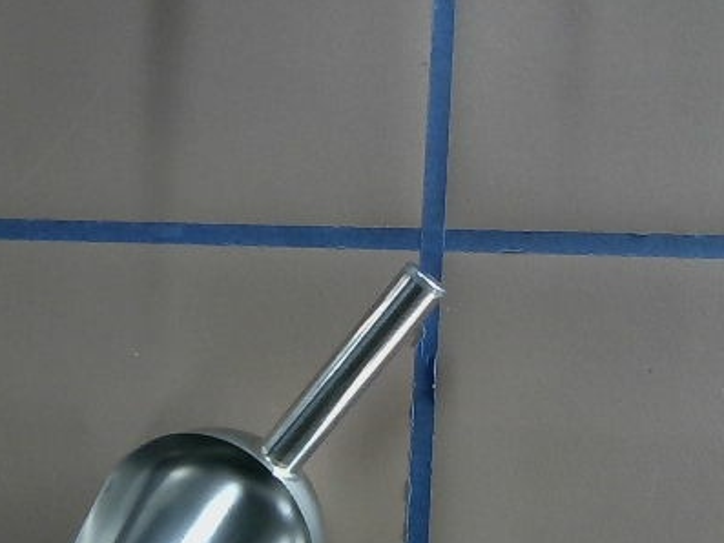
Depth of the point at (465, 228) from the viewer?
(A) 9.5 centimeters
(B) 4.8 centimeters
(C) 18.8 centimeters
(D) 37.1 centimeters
D
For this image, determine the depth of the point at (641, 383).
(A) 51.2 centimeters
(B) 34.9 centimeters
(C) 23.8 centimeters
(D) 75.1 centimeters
B
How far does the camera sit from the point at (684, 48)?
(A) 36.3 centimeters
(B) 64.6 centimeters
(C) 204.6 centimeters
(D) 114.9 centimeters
A
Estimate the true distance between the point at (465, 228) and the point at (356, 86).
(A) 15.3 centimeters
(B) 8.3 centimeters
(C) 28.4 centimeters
B
